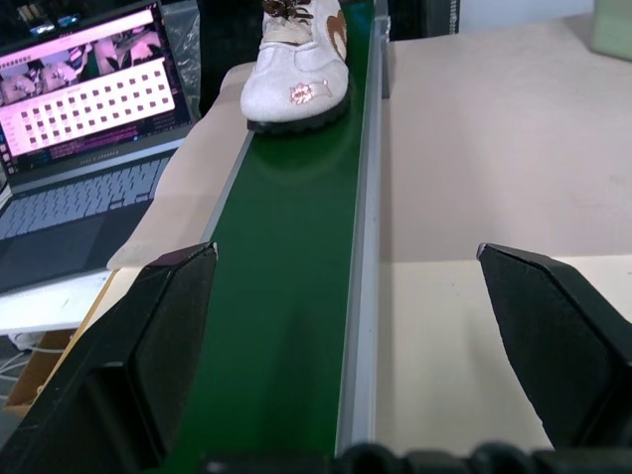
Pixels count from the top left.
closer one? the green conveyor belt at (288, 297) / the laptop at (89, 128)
the green conveyor belt
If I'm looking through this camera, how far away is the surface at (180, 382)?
about 7.6 centimetres
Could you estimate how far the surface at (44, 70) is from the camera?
about 57.3 centimetres
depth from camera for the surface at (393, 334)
about 22.2 centimetres
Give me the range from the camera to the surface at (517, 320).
about 8.7 centimetres
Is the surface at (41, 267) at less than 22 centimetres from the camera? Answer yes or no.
no
